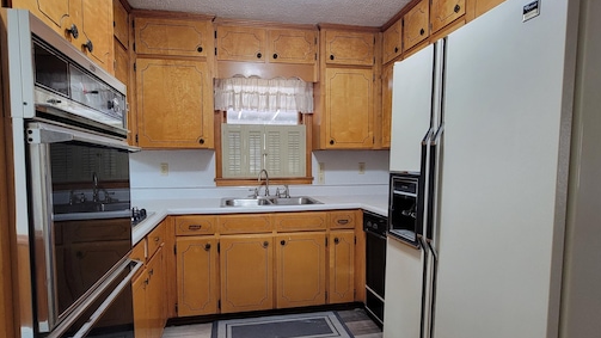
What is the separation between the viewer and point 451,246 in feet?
4.30

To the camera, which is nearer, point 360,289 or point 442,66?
point 442,66

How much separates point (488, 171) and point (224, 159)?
86.2 inches

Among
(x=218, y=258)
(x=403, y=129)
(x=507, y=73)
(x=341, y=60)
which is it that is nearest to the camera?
(x=507, y=73)

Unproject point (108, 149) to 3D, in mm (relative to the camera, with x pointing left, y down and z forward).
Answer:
(626, -62, 986)

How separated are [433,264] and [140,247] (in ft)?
4.54

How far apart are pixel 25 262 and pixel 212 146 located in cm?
203

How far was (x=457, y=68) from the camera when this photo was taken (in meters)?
1.30

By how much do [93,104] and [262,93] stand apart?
2.05m

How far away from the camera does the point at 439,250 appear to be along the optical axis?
4.51ft

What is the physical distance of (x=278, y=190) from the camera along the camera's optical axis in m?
2.96

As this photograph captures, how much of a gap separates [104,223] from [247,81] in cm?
214

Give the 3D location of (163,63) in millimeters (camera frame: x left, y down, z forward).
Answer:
(1102, -836, 2472)

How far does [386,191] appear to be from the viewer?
3.27 meters

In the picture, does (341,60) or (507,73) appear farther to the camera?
(341,60)

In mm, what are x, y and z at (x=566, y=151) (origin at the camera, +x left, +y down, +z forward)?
(-752, -49, 942)

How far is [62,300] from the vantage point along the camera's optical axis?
700 millimetres

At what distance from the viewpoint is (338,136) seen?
2.85 m

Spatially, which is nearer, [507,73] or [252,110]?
[507,73]

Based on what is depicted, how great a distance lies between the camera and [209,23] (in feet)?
8.33

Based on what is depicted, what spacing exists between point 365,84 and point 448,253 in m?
1.92

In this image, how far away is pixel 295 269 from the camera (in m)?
2.45

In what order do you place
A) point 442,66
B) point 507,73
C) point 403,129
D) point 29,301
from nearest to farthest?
1. point 29,301
2. point 507,73
3. point 442,66
4. point 403,129
